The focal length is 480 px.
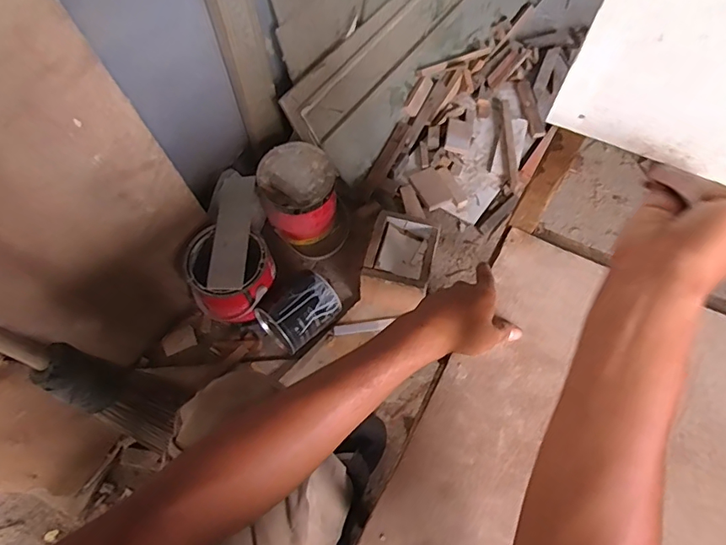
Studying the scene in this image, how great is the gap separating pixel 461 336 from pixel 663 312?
155mm

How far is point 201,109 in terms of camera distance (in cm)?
86.6

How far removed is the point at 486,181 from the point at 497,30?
468mm

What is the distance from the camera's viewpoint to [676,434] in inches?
17.98

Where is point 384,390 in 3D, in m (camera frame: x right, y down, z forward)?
(0.018, 0.096, 0.392)

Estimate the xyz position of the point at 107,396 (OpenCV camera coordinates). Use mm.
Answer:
(-353, 171, 656)

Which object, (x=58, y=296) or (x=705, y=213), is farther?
(x=58, y=296)

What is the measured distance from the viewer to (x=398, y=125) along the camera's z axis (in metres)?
1.096

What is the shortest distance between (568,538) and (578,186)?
37.39 inches

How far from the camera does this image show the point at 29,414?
2.290ft

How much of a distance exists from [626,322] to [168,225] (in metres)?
0.724

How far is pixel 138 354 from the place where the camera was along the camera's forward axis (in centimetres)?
90.6

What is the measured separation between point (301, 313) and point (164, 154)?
1.133 ft

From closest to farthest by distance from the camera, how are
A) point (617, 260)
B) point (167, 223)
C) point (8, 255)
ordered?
point (617, 260)
point (8, 255)
point (167, 223)

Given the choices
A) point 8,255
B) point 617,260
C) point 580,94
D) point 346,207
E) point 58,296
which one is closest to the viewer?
point 617,260

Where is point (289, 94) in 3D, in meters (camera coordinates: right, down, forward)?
(-0.145, -0.349, 0.942)

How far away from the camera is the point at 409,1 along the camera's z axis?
1084mm

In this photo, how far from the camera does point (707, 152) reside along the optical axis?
1.208 ft

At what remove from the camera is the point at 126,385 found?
671 mm

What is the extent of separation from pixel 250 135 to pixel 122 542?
831 mm

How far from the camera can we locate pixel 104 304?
79.1cm

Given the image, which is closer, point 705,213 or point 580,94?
point 705,213

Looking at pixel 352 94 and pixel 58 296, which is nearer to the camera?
pixel 58 296
